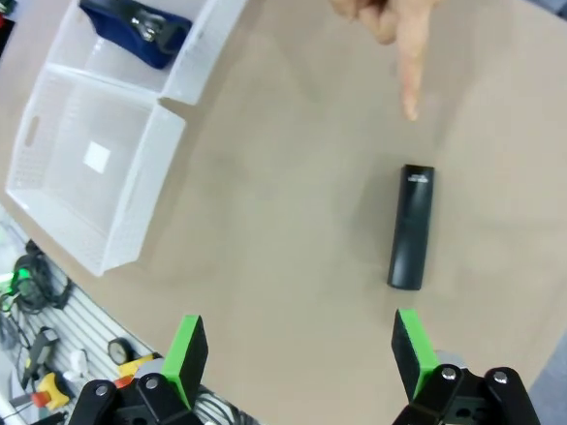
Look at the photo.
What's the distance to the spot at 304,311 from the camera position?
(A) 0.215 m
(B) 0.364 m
(B)

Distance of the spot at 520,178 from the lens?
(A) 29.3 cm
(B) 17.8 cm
(A)

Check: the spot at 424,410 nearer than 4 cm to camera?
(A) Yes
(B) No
(B)

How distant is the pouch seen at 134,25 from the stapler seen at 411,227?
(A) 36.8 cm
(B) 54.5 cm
(A)

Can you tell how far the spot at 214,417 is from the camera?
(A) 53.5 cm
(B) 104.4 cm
(A)

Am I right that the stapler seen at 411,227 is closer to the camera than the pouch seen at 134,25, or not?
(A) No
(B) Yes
(B)

